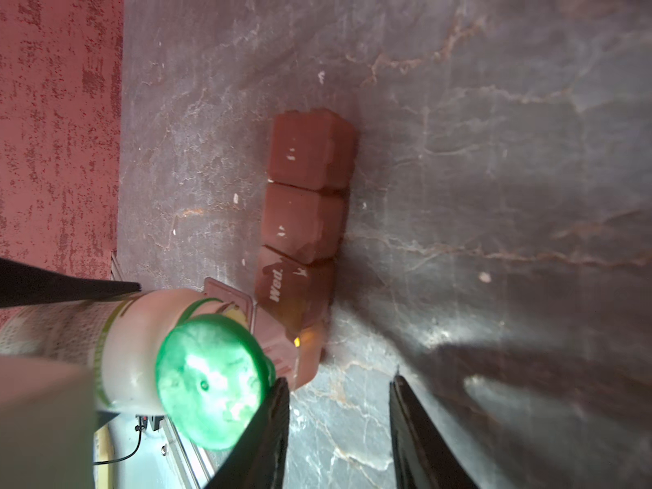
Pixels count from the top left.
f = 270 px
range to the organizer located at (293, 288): 121 millimetres.
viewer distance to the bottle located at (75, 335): 115 millimetres.
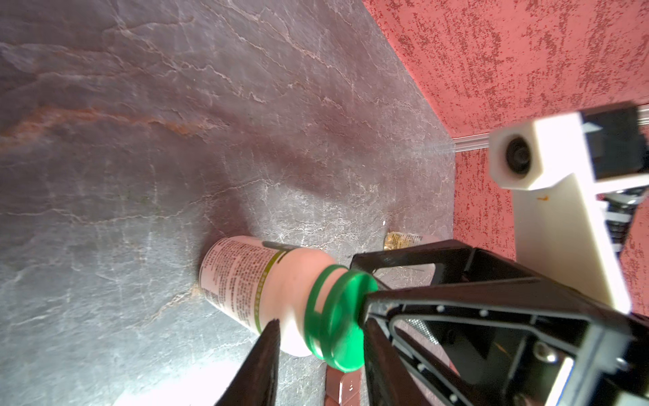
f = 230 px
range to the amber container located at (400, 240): 346 millimetres.
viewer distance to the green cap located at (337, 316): 94 millimetres.
